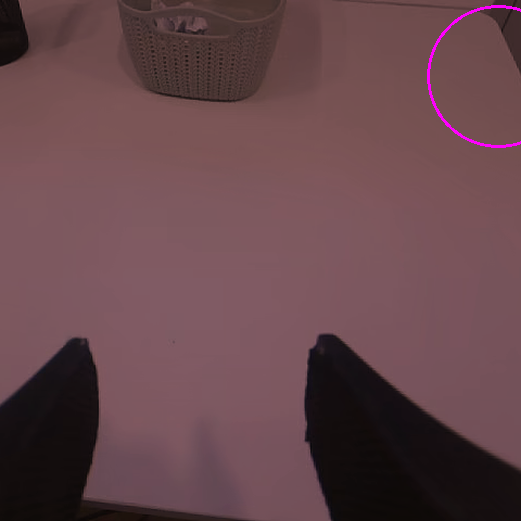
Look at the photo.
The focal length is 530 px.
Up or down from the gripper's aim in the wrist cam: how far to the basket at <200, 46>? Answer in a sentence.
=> The up/down offset of the basket at <200, 46> from the tool axis, in the gripper frame, is 3.4 cm up.
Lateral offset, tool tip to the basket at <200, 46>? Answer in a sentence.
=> The left-right offset of the basket at <200, 46> with respect to the end effector is 0.9 cm to the right.
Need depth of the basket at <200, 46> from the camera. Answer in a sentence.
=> Judging by eye, the basket at <200, 46> is 47.6 cm from the camera.
